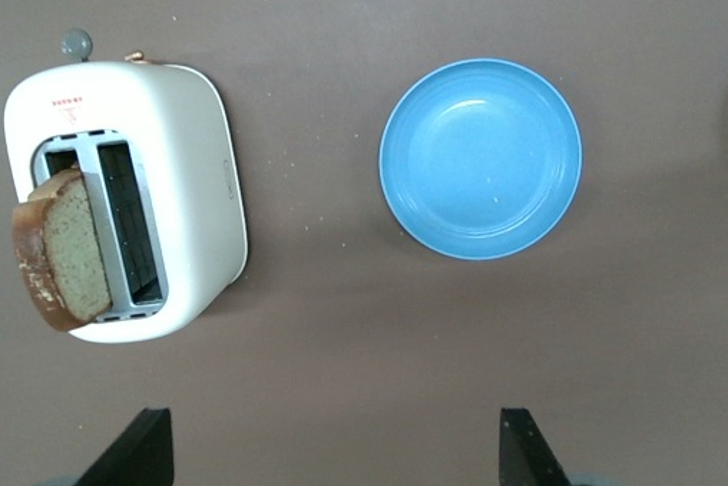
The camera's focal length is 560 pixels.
- If the image gets a direction arrow showing which way the white toaster must move to reach the gripper, does it point right or left? Answer in JSON.
- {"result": "right"}
- In a left-to-right scan of the image, is the blue plate at (480, 142) met before or after the midpoint? Answer in JSON.
- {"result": "after"}
- Before grasping, the arm should get the blue plate at (480, 142) into the image centre. Should the camera yaw left or right? Answer in JSON.
- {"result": "right"}
- To line up the gripper with the white toaster, which way, right or left, should the gripper be moved in the camera's view? Answer in JSON.
- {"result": "left"}
